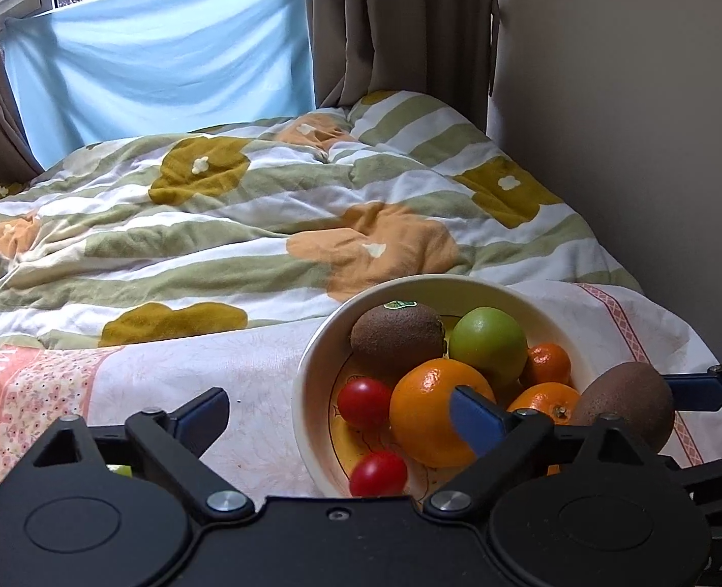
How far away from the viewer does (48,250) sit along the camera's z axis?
627 mm

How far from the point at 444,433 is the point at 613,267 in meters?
0.57

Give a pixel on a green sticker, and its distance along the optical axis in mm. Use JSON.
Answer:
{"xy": [400, 303], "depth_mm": 248}

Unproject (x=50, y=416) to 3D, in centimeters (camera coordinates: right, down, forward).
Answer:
(-24.6, 9.7, 21.4)

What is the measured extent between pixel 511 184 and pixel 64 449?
2.773ft

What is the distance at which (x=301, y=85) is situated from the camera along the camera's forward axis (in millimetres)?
1228

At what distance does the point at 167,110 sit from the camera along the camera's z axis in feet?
3.72

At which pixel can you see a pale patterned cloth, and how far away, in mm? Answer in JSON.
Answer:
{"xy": [223, 375], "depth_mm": 255}

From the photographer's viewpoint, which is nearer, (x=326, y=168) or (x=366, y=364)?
(x=366, y=364)

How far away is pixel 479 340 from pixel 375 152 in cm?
65.8

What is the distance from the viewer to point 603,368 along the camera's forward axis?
0.849 ft

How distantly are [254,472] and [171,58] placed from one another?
4.520ft

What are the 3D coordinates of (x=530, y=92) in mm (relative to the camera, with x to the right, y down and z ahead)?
(528, -619, 965)

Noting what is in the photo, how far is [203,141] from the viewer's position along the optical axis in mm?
824

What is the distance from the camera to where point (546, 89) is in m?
0.90

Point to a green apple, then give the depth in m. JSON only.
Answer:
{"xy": [490, 342], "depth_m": 0.218}

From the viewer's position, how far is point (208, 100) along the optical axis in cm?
116.2

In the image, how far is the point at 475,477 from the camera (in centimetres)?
6.9

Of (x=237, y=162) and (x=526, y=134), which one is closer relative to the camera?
(x=237, y=162)
